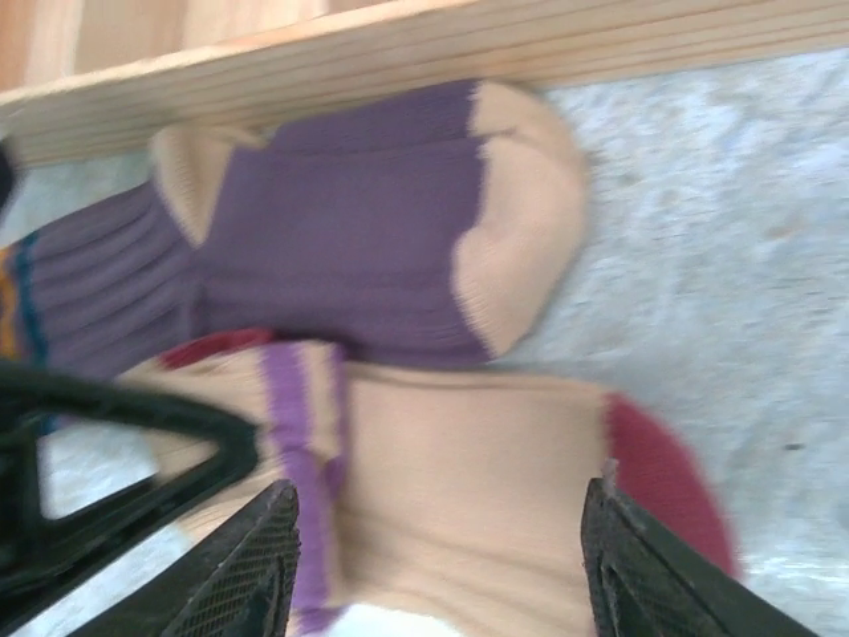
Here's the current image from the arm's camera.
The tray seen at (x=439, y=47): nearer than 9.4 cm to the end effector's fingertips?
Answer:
No.
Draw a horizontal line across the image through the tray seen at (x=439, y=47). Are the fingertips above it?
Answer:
No.
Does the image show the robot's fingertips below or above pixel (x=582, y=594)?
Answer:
Above.
